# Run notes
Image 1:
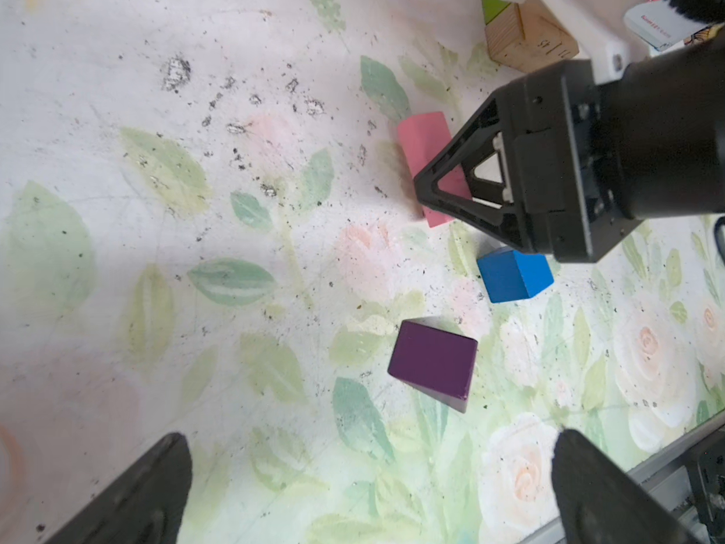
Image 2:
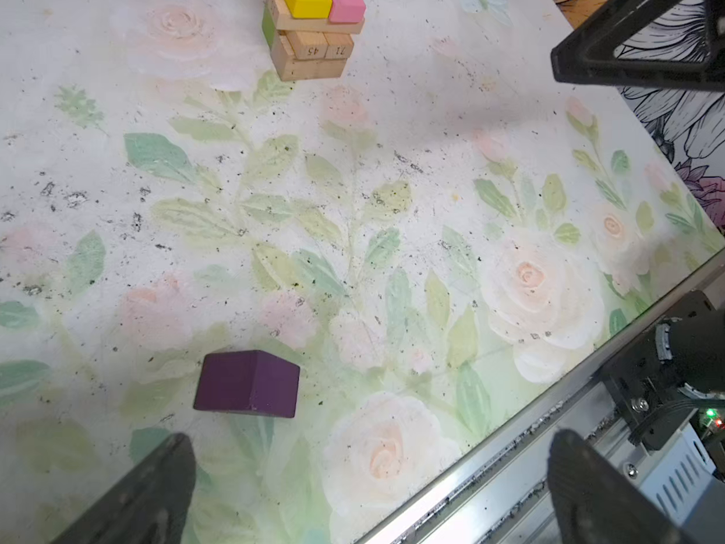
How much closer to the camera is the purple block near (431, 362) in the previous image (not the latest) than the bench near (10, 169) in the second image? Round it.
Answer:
3 cm
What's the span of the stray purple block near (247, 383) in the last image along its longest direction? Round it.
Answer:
about 6 cm
